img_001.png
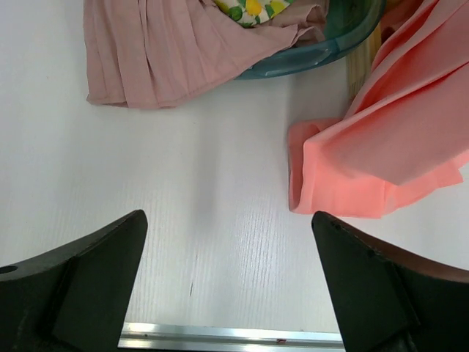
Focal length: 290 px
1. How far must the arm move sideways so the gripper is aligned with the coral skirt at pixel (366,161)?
Should be 12.8cm to the right.
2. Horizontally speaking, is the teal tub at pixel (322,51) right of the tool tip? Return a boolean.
True
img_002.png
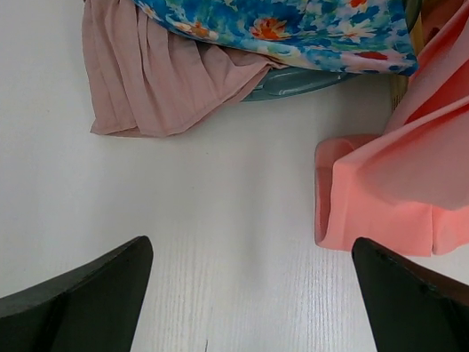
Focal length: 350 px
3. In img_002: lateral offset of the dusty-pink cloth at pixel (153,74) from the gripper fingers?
It's 8.5cm to the left.
